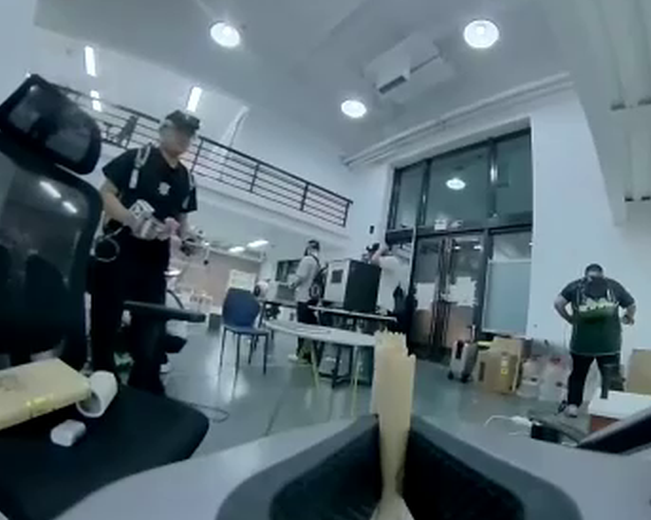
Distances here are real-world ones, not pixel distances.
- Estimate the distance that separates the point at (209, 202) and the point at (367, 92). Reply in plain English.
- Measured in 3D, the distance from the point at (209, 202) to the point at (367, 92) is 3.82 metres.
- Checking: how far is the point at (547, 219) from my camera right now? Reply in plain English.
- The camera is separated from the point at (547, 219) by 3.25 metres.
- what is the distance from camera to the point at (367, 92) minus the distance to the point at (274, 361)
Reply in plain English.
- From the viewpoint, the point at (367, 92) is farther than the point at (274, 361) by approximately 2.23 metres.
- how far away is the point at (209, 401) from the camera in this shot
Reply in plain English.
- Along the camera's viewing axis, the point at (209, 401) is 1.77 metres out.
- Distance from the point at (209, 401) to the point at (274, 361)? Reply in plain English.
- The real-world distance between the point at (274, 361) and the point at (209, 401) is approximately 1.54 metres.
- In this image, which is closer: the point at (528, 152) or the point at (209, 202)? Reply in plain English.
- Depth-wise, of the point at (528, 152) and the point at (209, 202), the nearer is the point at (528, 152).
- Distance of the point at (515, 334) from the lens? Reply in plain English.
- The distance from the camera to the point at (515, 334) is 3.54 metres.
